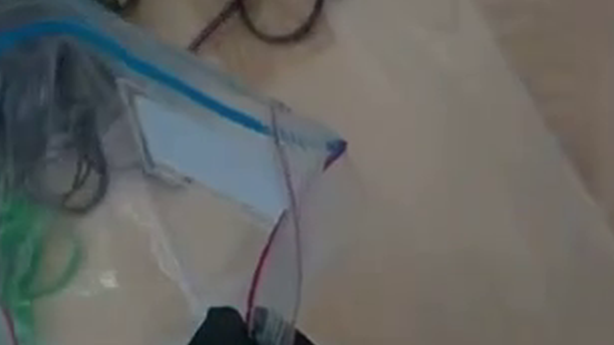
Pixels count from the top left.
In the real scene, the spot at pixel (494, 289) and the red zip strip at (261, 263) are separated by 7.7 cm, point to point.
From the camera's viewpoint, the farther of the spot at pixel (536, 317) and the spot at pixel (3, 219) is the spot at pixel (3, 219).
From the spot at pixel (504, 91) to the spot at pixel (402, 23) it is 4.1 cm.
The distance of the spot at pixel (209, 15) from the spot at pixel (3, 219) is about 12.2 cm.
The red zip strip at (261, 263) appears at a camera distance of 23.3 cm.
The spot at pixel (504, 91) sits 22.4 cm from the camera.
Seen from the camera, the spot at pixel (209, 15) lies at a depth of 25.6 cm.
